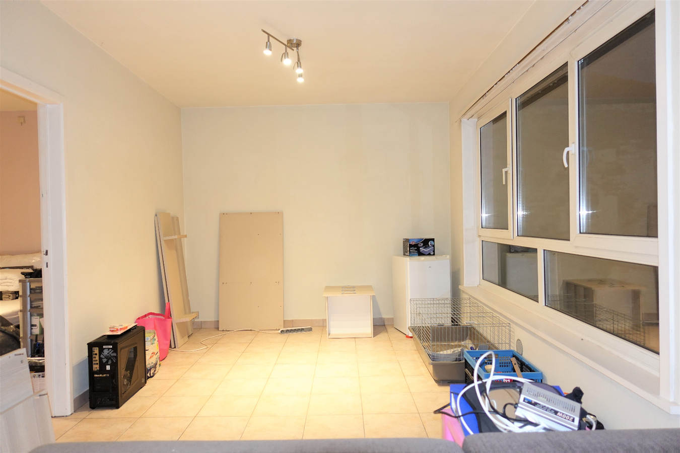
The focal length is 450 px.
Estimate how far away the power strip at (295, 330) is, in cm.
497.4
